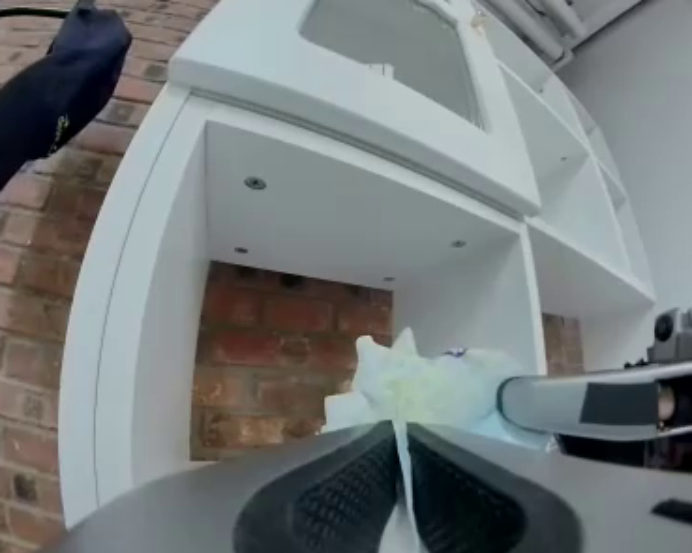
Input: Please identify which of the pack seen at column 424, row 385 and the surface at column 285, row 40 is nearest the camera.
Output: The pack seen at column 424, row 385.
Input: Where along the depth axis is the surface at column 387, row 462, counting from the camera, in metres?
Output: 0.099 m.
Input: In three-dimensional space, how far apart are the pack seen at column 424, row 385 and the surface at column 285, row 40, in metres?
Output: 0.220 m.
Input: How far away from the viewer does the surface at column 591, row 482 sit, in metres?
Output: 0.041 m.
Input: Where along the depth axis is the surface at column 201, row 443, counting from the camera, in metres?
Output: 0.340 m.
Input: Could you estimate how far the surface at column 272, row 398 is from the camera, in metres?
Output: 0.394 m.
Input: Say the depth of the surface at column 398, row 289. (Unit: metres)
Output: 0.410 m.
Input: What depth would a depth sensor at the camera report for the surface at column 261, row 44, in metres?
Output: 0.145 m.
